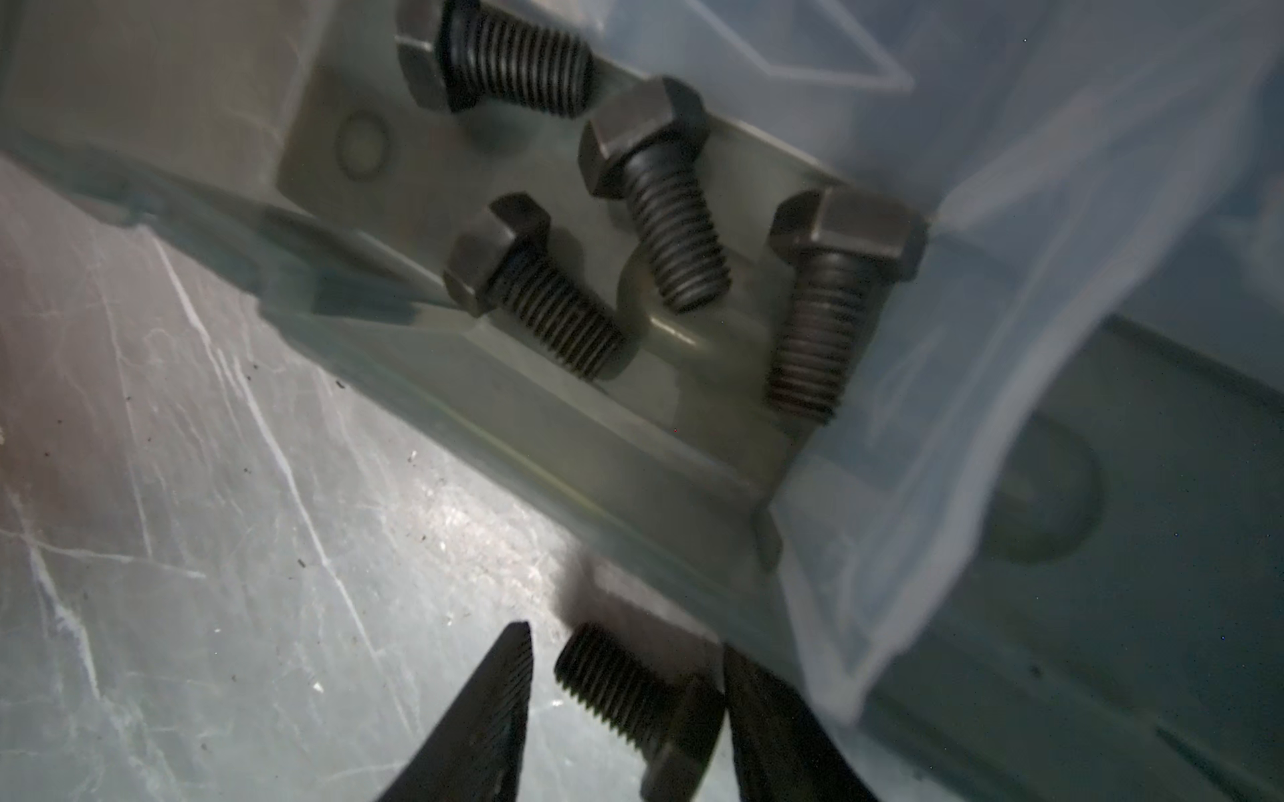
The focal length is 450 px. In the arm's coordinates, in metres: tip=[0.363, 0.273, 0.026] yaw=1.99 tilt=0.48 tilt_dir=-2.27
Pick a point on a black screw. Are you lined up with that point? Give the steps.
Black screw: at (666, 716)
Where the gripper would land: (625, 638)
Error right in the picture ≈ 0.010 m
Error up in the picture ≈ -0.009 m
Picture right, in the arm's axes = (cos(yaw), sin(yaw)) = (cos(1.99), sin(1.99)) = (-0.407, 0.913)
Picture up, in the arm's axes = (-sin(yaw), cos(yaw)) = (-0.913, -0.407)
Move = error right × picture right + error up × picture up = 0.010 × (-0.407, 0.913) + (-0.009) × (-0.913, -0.407) = (0.004, 0.013) m
Target = tip + move = (0.363, 0.273) + (0.004, 0.013) = (0.367, 0.286) m
Length of the move = √(0.004² + 0.013²) = 0.014 m
Lined up (within 0.02 m)? 0.014 < 0.02, so yes
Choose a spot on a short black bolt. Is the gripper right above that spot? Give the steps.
Short black bolt: at (470, 54)
Where the gripper would land: (625, 638)
Error right in the picture ≈ -0.025 m
Error up in the picture ≈ 0.110 m
Picture right, in the arm's axes = (cos(yaw), sin(yaw)) = (cos(1.99), sin(1.99)) = (-0.407, 0.913)
Picture up, in the arm's axes = (-sin(yaw), cos(yaw)) = (-0.913, -0.407)
Move = error right × picture right + error up × picture up = -0.025 × (-0.407, 0.913) + 0.110 × (-0.913, -0.407) = (-0.090, -0.068) m
Target = tip + move = (0.363, 0.273) + (-0.090, -0.068) = (0.273, 0.205) m
Length of the move = √((-0.090)² + (-0.068)²) = 0.113 m
Lined up (within 0.02 m)? 0.113 ≥ 0.02, so no
